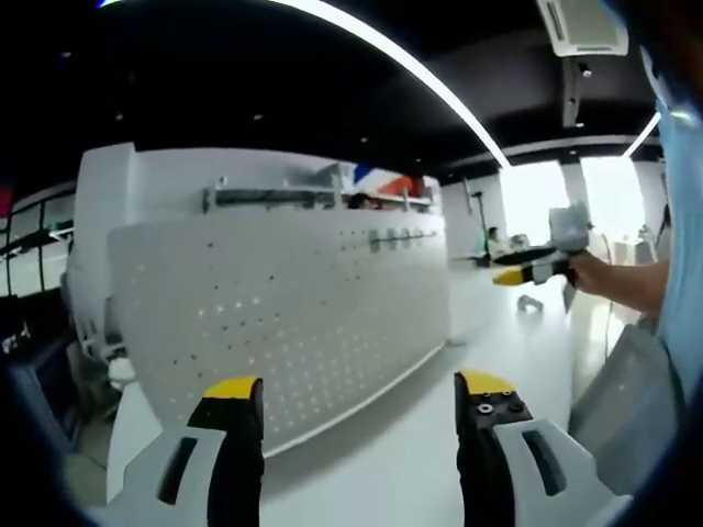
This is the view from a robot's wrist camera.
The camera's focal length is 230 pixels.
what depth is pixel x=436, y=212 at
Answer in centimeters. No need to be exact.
Close to 479 centimeters.
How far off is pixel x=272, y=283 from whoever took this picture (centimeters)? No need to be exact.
It's about 30 centimeters away.
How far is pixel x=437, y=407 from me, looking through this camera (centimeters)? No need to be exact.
I'd estimate 36 centimeters.
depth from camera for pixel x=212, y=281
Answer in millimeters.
Somewhere near 245 millimeters.
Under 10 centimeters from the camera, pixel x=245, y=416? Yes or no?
Yes.
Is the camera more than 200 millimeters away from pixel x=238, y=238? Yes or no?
Yes.
